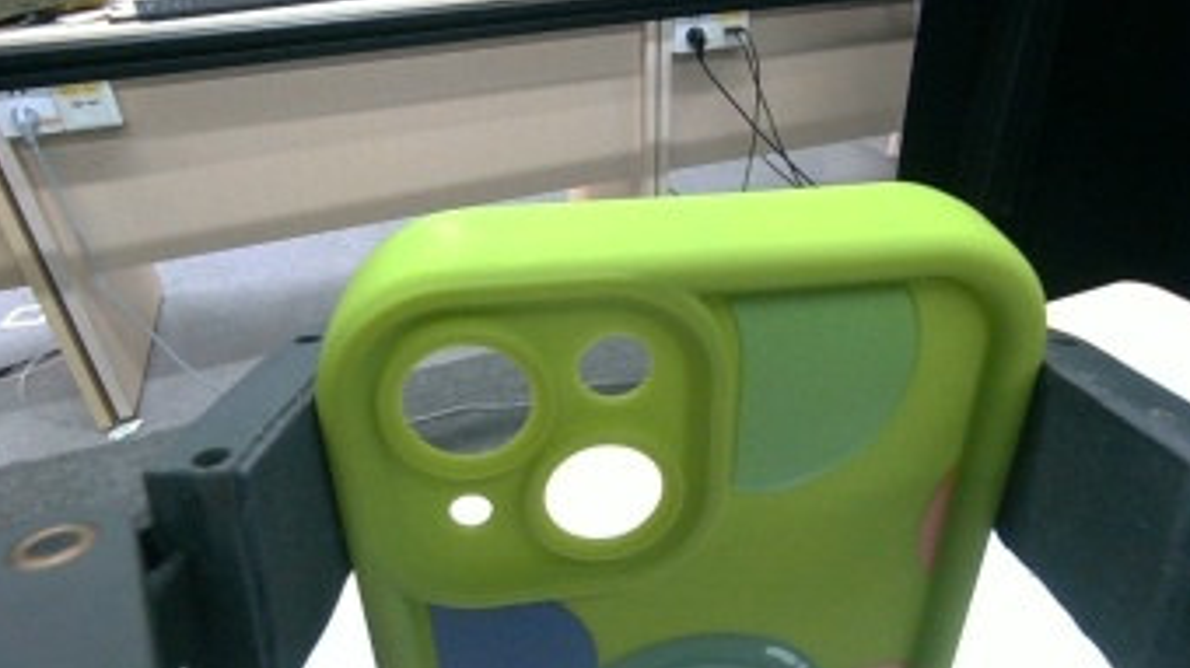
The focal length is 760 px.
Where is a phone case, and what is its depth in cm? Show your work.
Position in the image: (838, 396)
Endpoints: (330, 452), (1009, 452)
Apparent span = 1009 - 330 = 679 px
True span ≈ 7.3 cm
Depth = focal length * true span / apparent span = 760 * 7.3 / 679 = 8.2 cm
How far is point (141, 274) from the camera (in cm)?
180.1
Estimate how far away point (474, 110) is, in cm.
151.4
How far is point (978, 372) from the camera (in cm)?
8.1
